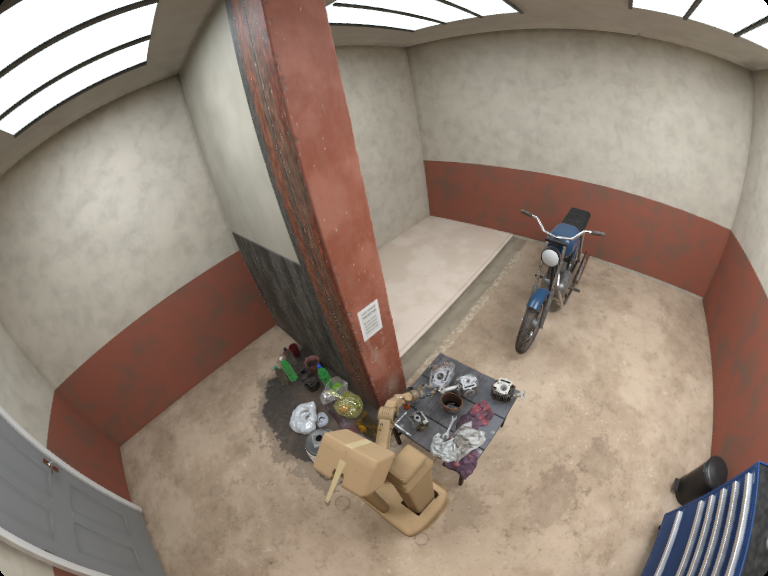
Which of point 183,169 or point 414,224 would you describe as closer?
point 183,169

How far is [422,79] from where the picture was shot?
3256 mm

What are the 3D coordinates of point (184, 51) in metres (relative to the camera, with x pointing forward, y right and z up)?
(1.137, -1.359, 1.611)

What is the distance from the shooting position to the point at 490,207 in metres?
3.796

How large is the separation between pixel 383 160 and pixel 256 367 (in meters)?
2.937

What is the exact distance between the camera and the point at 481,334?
8.231 ft

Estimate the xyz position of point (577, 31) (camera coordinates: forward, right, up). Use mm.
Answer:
(1625, 2008, 2661)

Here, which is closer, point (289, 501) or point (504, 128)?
point (289, 501)

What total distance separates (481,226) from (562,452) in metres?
3.329

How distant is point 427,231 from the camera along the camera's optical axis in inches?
166.08

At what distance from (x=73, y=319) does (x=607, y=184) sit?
549.3 centimetres

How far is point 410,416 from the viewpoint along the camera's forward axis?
146.2 centimetres

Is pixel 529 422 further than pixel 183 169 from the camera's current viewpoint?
No

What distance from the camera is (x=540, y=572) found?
2.896 feet

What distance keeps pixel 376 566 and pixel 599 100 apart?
4394 mm

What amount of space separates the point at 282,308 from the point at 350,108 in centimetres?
237.0

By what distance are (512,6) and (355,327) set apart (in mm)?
2692

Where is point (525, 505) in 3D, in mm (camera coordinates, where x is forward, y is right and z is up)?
(1272, 878, -1350)

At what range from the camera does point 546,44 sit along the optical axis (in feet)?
6.427

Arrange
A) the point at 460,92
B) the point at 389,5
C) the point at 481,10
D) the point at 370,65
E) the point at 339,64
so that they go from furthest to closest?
the point at 460,92 > the point at 370,65 > the point at 339,64 > the point at 481,10 > the point at 389,5

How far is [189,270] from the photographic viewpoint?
7.251ft

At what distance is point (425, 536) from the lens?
1.262 meters

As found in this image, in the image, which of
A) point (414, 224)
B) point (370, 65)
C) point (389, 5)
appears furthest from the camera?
point (414, 224)
